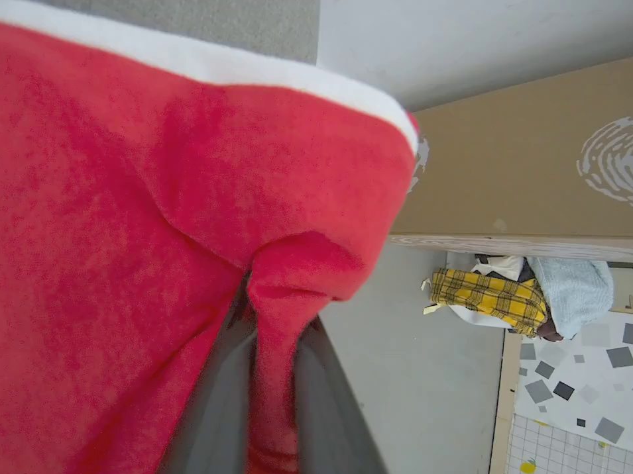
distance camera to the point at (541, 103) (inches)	20.6
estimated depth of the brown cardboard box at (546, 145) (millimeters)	509
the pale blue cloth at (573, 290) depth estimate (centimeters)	101.8
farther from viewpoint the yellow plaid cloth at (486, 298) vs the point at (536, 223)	yellow plaid cloth at (486, 298)
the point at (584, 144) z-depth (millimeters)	478
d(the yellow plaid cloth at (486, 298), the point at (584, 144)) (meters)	0.674
